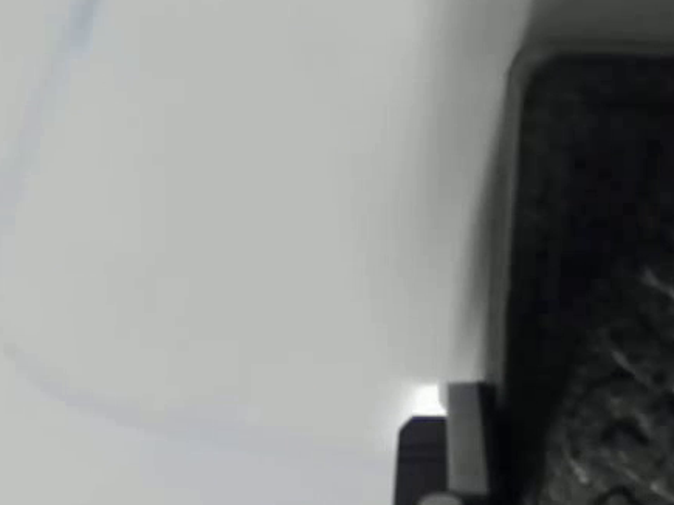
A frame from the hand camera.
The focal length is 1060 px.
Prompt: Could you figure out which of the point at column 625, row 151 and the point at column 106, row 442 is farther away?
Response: the point at column 106, row 442

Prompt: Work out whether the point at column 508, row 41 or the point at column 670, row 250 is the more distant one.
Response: the point at column 508, row 41

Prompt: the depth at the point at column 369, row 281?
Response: 0.176 meters

